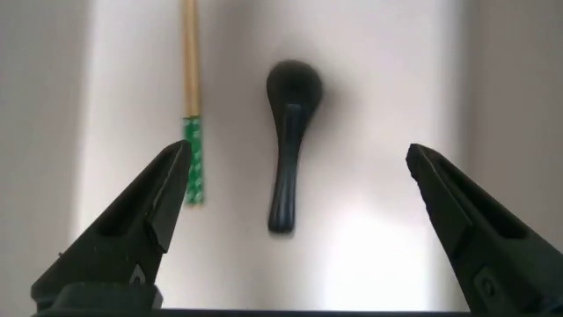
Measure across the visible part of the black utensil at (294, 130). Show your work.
Actual size ≈ 13.6 cm
Endpoints: (294, 61), (294, 224)
Apparent size = 224 − 61 = 163 px
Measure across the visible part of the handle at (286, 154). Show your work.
Actual size ≈ 10.6 cm
Endpoints: (280, 233), (290, 104)
Apparent size = √((290 − 280)² + (233 − 104)²) = 129 px
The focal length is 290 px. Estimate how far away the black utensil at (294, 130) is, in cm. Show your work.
Distance = focal length × actual size / apparent size = 290 × 13.6 / 163 = 24.2 cm
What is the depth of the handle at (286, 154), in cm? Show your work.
Distance = focal length × actual size / apparent size = 290 × 10.6 / 129 = 23.8 cm
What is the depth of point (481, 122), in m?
0.213
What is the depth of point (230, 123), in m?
0.255
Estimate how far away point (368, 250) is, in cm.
24.9
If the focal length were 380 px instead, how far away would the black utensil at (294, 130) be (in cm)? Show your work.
Distance = focal length × actual size / apparent size = 380 × 13.6 / 163 = 31.7 cm
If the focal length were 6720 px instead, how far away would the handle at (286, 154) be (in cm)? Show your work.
Distance = focal length × actual size / apparent size = 6720 × 10.6 / 129 = 552.2 cm
